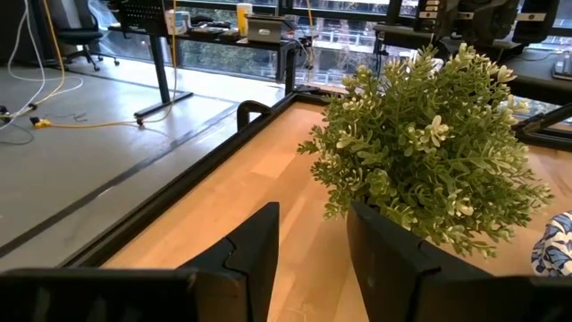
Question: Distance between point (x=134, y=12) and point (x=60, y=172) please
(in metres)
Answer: 1.19

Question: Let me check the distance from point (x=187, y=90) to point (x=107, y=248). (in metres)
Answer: 3.07

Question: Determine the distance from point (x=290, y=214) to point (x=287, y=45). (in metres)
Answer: 1.64

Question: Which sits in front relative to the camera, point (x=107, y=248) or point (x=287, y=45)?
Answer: point (x=107, y=248)

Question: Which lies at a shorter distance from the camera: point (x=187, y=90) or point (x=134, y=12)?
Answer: point (x=134, y=12)

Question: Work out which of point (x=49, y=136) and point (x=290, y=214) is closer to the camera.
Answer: point (x=290, y=214)

